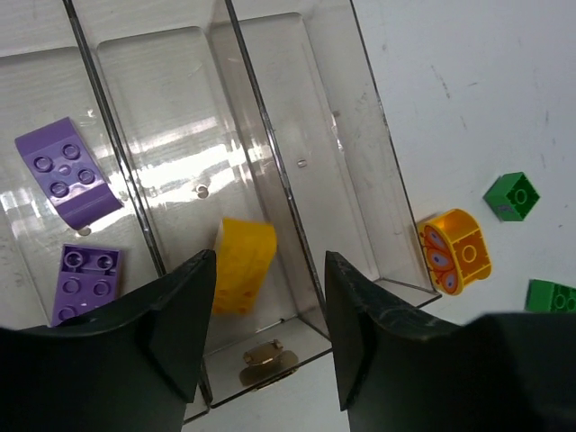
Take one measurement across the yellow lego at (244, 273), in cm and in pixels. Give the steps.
Physical span ≈ 5.7 cm
Edges: (243, 314), (246, 220)
Span in the image = √((246 − 243)² + (314 − 220)²) = 94 px
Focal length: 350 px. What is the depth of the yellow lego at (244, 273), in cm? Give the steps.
Depth = focal length × physical span / span in the image = 350 × 5.7 / 94 = 21.2 cm
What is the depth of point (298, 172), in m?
0.270
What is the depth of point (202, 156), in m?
0.247
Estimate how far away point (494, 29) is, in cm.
33.0
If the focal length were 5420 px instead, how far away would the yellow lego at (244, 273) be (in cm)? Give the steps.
Depth = focal length × physical span / span in the image = 5420 × 5.7 / 94 = 328.7 cm
